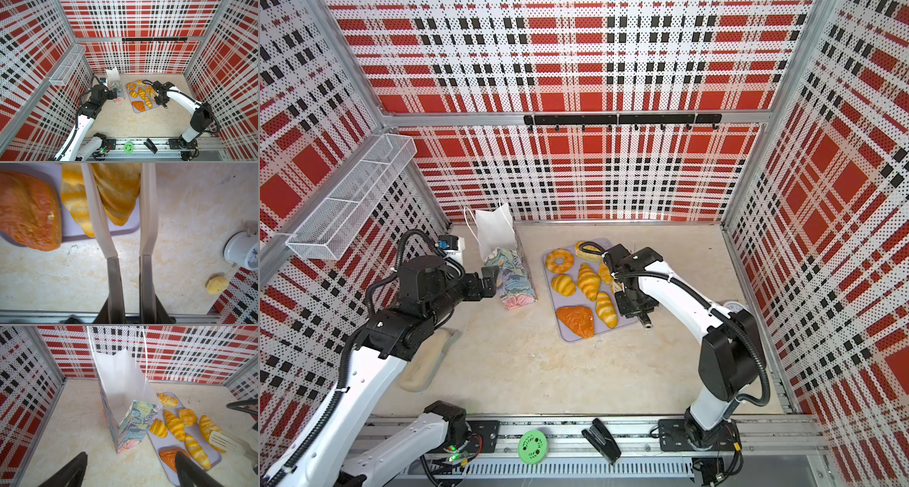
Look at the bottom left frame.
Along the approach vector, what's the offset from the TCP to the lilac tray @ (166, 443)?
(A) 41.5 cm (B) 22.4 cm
(B)

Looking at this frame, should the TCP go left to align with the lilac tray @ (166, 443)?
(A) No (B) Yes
(A)

